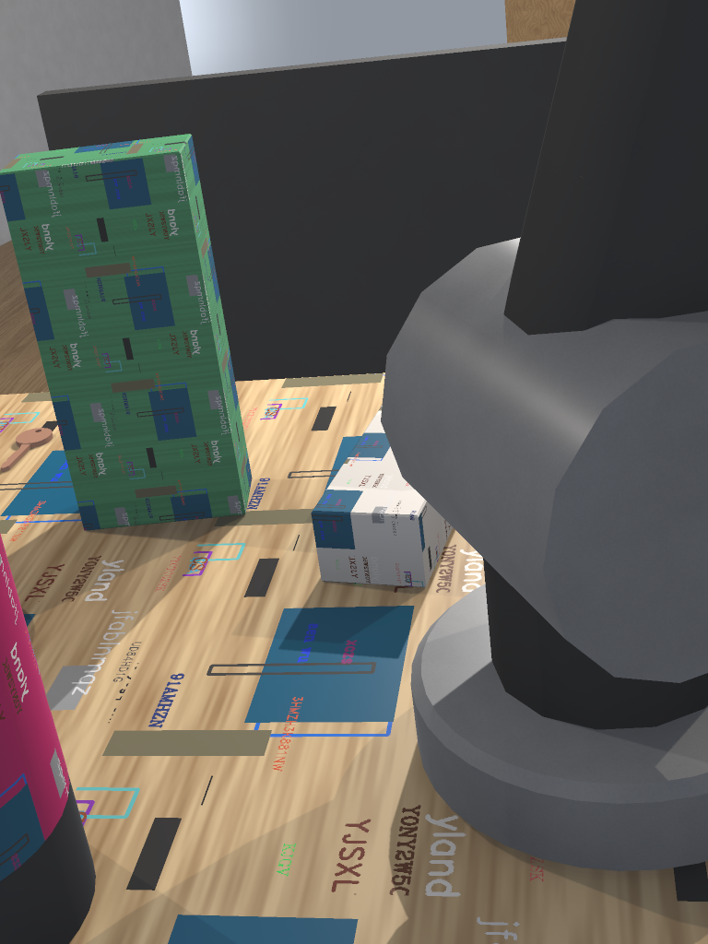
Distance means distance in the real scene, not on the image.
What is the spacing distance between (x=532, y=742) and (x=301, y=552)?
217mm

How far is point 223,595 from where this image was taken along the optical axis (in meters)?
0.562

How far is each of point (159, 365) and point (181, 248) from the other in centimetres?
5.9

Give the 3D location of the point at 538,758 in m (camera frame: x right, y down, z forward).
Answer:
(0.058, 0.089, 0.385)

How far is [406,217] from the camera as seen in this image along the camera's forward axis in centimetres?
98.1

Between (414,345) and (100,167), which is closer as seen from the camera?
(414,345)

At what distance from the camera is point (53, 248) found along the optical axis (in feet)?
1.862

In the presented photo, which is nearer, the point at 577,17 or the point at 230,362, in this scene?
the point at 577,17

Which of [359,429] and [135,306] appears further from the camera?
[359,429]

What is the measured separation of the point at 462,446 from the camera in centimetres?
36.9

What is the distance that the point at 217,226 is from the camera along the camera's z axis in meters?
1.007

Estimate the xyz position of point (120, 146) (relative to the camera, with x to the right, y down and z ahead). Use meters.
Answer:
(-0.109, -0.152, 0.576)

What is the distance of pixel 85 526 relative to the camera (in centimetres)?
63.3

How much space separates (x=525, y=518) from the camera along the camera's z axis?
1.101 ft

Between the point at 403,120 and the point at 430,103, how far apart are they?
0.081 feet

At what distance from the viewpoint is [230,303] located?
1036 millimetres

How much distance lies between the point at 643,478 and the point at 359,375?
461 mm
